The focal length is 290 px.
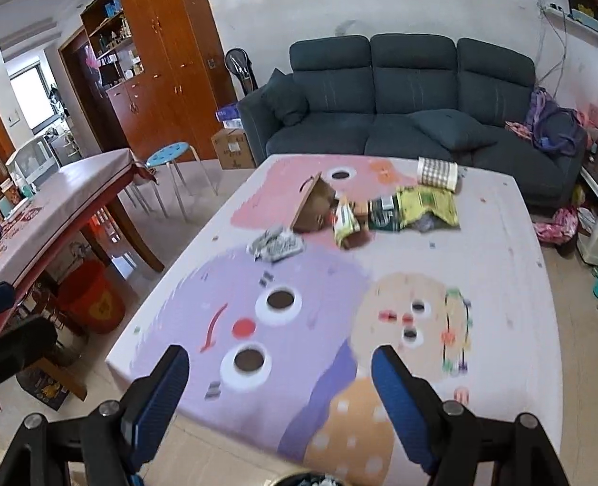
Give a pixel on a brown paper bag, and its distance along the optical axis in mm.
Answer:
(315, 209), 468 mm

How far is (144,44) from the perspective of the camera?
73.86 inches

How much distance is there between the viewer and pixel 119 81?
2.423 m

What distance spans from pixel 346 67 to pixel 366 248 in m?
1.797

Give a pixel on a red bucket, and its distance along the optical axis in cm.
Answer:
(91,297), 111.2 cm

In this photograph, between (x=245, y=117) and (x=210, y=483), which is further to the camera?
(x=245, y=117)

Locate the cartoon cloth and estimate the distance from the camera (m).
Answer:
[493, 247], 0.413 m

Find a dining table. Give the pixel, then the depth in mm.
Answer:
(80, 195), 874 mm

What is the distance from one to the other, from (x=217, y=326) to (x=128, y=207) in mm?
2323

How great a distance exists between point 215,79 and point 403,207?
89.48 inches

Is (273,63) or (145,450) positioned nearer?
(145,450)

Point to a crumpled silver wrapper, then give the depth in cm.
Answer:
(277,243), 50.0 cm

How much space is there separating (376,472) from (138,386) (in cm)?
26.3

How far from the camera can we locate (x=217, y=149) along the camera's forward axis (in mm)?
2260

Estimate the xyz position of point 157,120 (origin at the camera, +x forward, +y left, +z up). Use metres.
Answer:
(2.462, 1.373, 1.255)

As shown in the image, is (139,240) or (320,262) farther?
(139,240)

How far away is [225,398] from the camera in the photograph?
0.304 m

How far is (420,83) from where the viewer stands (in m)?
1.588

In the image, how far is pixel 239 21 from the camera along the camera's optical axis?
6.180 ft

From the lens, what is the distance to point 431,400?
0.077m

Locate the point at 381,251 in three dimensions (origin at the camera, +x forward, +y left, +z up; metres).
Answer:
(0.448, -0.131, -0.012)

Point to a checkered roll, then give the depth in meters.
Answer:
(437,171), 0.530 meters

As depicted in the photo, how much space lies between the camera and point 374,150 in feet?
4.743
